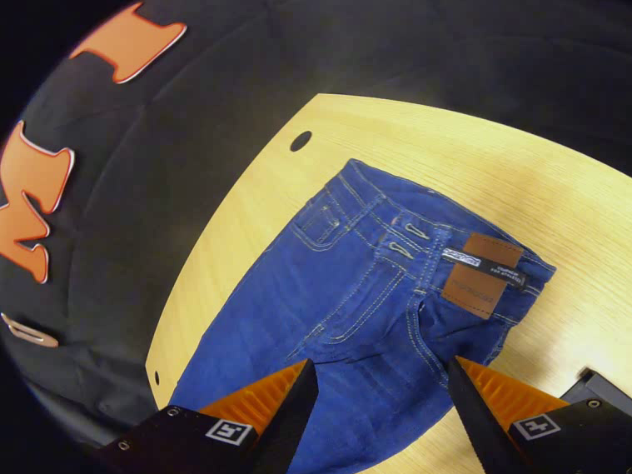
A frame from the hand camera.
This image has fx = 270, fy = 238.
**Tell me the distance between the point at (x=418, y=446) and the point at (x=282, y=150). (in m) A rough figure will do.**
0.57 meters.

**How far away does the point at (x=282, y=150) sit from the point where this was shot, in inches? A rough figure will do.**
21 inches.

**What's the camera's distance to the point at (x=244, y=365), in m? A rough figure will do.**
0.32 meters.

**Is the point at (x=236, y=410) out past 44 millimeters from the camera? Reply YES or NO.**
YES.

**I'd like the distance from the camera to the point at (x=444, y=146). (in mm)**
267 millimeters.

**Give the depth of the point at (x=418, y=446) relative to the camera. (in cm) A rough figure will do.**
14 centimeters.

